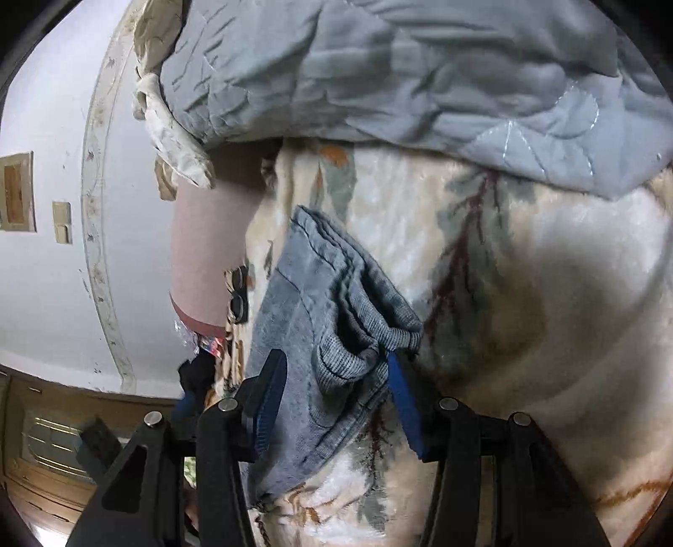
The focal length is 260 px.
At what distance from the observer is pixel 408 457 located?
0.367 ft

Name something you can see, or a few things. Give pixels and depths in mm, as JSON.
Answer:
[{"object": "leaf-print blanket", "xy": [526, 261], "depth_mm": 78}, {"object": "grey quilt", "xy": [379, 76], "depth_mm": 80}]

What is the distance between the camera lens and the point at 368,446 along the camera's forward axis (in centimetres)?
13.8

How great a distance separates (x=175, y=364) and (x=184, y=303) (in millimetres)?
792

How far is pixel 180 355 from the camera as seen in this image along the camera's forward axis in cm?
111.1

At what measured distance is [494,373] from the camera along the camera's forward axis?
0.085m

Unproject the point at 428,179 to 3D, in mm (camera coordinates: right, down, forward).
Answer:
(50, -58, 124)

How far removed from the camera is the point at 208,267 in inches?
20.83

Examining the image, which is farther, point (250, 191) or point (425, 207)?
point (250, 191)

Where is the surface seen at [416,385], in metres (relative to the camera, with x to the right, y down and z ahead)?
(0.031, 0.037, 0.089)

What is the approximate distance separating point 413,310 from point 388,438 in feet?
0.247

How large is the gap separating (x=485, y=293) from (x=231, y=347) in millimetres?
594

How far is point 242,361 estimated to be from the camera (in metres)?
0.464

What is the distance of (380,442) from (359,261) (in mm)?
113

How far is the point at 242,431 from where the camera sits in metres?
0.071

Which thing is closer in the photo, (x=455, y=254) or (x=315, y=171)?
(x=455, y=254)

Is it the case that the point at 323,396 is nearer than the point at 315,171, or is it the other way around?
the point at 323,396

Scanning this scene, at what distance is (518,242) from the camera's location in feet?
0.263
